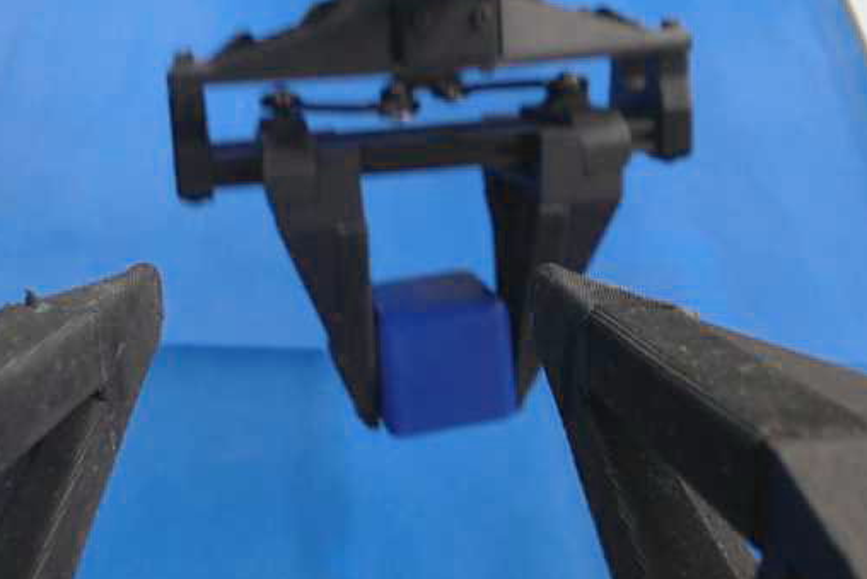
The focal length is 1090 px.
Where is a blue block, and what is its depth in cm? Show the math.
Location: (444, 333)
Opposite edges: (437, 275), (451, 425)
Size in the image = sqrt((451 - 437)**2 + (425 - 275)**2) = 151 px
Actual size ~ 4.3 cm
Distance = focal length * actual size / size in the image = 1090 * 4.3 / 151 = 31.0 cm
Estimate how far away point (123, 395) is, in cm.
15.1
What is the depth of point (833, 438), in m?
0.093
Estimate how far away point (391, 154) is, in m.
0.294
